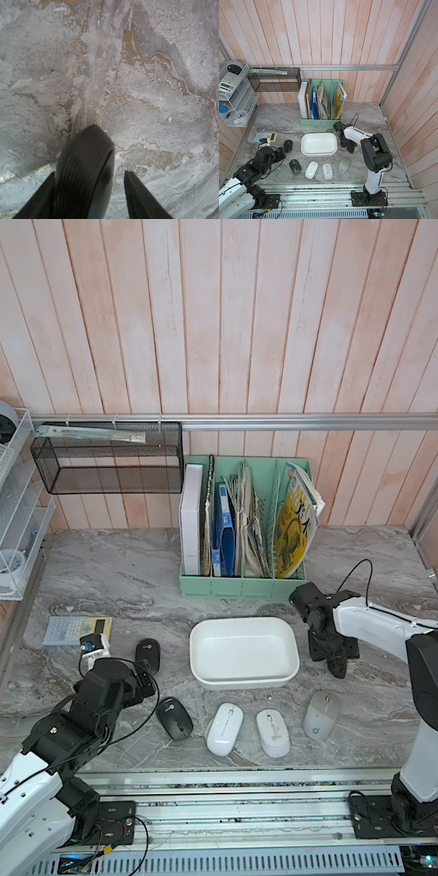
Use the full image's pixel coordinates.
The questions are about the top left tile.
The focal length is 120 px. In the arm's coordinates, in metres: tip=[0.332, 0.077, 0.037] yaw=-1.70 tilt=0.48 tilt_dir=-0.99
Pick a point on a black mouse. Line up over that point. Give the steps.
Black mouse: pixel (86, 161)
Going straight down, the gripper lands at: (84, 158)
Error right in the picture ≈ -0.011 m
Error up in the picture ≈ 0.024 m (measured parallel to the ground, though from here the point appears below the landing spot)
Picture right, in the arm's axes = (cos(yaw), sin(yaw)) = (cos(-1.70), sin(-1.70)) = (-0.129, -0.992)
Picture up, in the arm's axes = (-sin(yaw), cos(yaw)) = (0.992, -0.129)
Move = error right × picture right + error up × picture up = -0.011 × (-0.129, -0.992) + 0.024 × (0.992, -0.129) = (0.025, 0.008) m
Target = tip + move = (0.332, 0.077) + (0.025, 0.008) = (0.357, 0.085) m
Distance to move = √(0.025² + 0.008²) = 0.026 m
Already lined up (within 0.02 m)? 0.026 ≥ 0.02, so no
